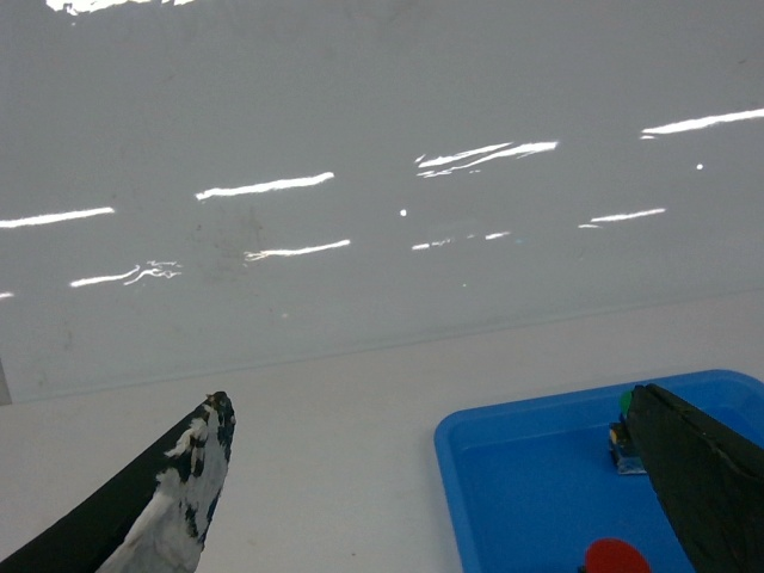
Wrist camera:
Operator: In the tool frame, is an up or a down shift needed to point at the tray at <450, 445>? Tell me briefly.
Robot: The gripper should go down.
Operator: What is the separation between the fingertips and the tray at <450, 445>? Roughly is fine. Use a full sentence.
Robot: From the end effector fingertips to the tray at <450, 445> it is 37 centimeters.
